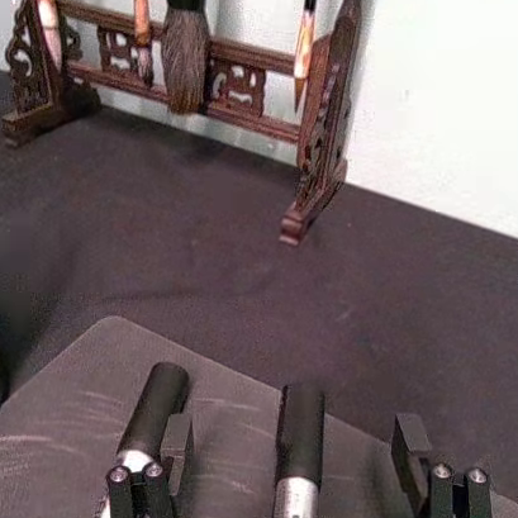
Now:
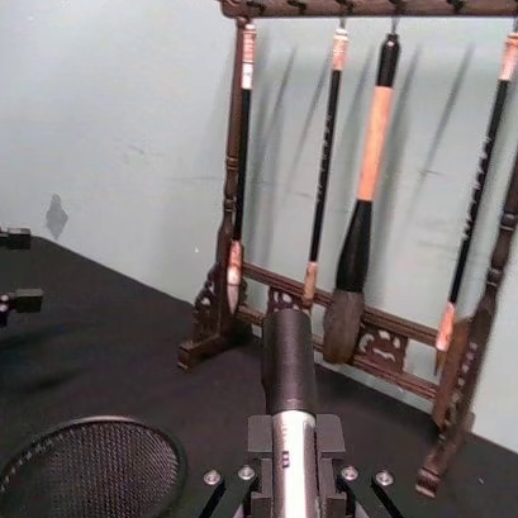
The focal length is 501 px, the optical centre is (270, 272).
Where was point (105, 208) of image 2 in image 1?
out of view
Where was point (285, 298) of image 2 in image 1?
[119, 40]
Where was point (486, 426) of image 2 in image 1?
[359, 172]
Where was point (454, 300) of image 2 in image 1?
[311, 8]
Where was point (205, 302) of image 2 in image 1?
[21, 56]
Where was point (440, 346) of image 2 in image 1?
[297, 73]
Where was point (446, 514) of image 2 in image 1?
[309, 259]
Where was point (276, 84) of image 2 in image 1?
out of view
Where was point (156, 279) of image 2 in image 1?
out of view
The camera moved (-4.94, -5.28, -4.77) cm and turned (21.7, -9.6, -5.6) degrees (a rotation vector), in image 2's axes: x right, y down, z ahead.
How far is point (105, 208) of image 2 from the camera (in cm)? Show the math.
In image 1: out of view, so can't triangulate
Depth ≈ 73.1 cm
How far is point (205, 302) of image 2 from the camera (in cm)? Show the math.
In image 1: (21, 56)
Lens distortion: small
Without the rotation = (21, 56) rotated by (-21.7, 9.6, 5.6) degrees = (145, 248)
Parallax in x = 145 − 205 = -60 px
Pixels from centre = 145 − 270 = -125 px
Depth = (focal length × move right − pixels from centre × move ahead) ÷ parallax = (501 × (-4.94) − (-125) × (-4.77)) ÷ (-60) = (-2474.94 − 596.25) ÷ (-60) = -3071.19 ÷ (-60) = 51.2 cm
